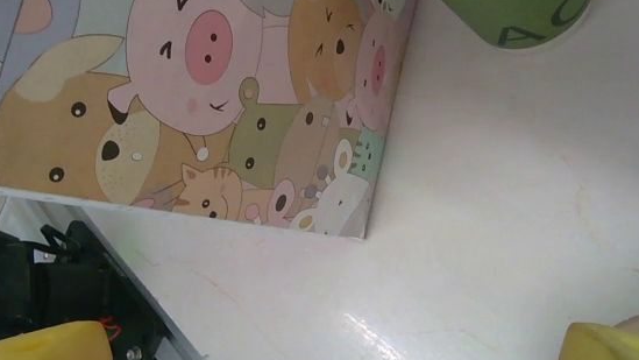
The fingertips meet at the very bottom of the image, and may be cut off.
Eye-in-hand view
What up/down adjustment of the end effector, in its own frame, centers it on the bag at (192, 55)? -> up 3.9 cm
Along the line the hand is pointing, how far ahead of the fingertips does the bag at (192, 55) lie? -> 9.9 cm
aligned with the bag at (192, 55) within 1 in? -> no
